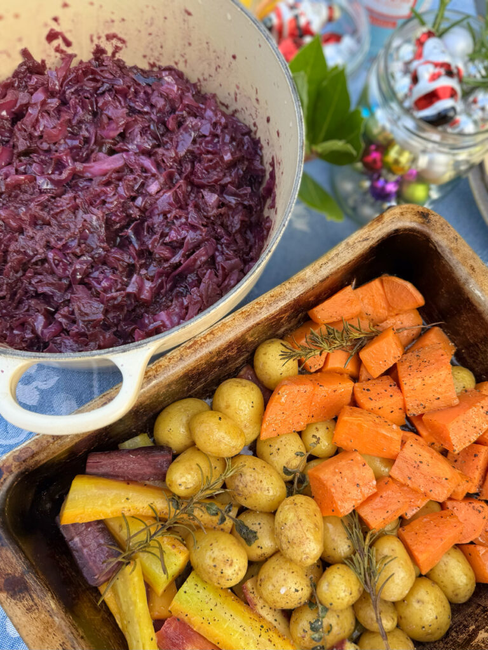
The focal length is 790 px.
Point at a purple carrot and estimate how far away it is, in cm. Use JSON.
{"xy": [131, 463], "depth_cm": 51.0}
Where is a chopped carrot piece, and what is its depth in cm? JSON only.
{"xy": [424, 470], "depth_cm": 51.2}
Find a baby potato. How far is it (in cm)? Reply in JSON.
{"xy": [299, 530], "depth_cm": 48.0}
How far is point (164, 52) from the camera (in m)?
0.58
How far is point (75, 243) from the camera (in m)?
0.51
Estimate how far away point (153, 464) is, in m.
0.52
